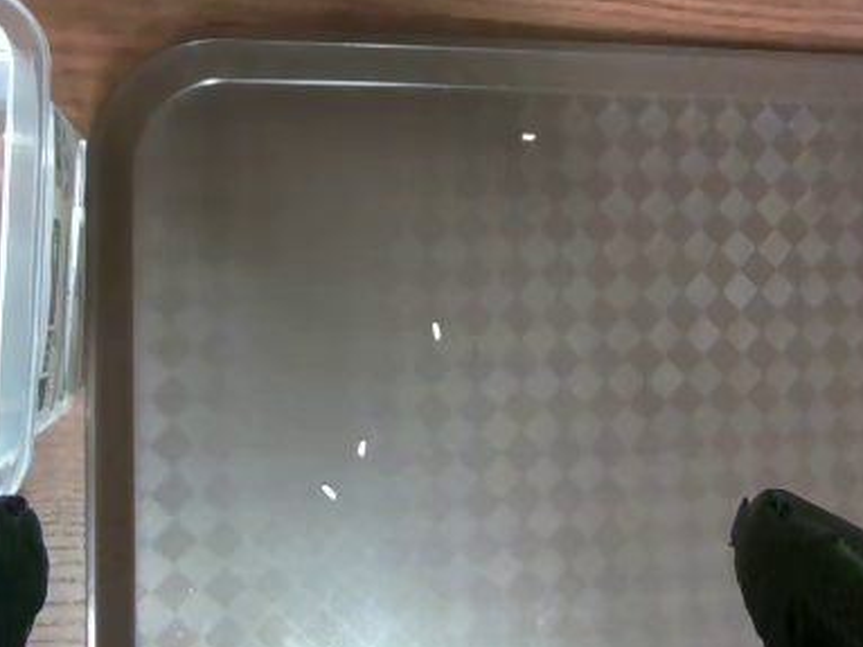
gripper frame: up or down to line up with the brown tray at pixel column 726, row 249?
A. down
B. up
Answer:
A. down
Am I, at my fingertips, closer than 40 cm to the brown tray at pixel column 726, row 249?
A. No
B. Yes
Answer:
B. Yes
